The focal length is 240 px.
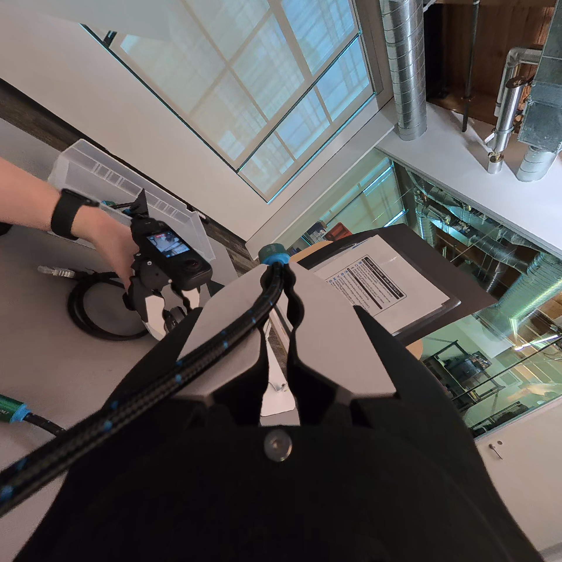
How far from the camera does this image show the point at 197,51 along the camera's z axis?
2173 millimetres

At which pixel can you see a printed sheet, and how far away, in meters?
(383, 286), 0.486 meters

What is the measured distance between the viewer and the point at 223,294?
0.338ft

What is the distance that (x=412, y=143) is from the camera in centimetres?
302.0

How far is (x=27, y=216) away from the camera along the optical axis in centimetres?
28.9

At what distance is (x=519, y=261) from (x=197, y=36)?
15.507 ft

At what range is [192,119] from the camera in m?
2.520

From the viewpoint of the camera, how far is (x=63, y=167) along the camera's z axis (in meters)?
0.457

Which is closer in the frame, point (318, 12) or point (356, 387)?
point (356, 387)

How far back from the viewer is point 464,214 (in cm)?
327.4

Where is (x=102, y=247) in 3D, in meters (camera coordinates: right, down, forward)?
(-0.237, -0.045, 0.314)

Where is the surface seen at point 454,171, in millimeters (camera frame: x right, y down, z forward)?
(1943, -1222, 2642)

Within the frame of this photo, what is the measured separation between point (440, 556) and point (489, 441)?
4.148 meters

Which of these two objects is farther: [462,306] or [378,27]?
[378,27]

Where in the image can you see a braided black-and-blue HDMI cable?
(182, 361)

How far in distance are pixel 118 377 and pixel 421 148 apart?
3.732 metres

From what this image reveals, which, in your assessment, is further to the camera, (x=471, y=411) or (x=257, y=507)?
(x=471, y=411)

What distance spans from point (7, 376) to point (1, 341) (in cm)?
4.3

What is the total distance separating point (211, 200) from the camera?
3.198 meters
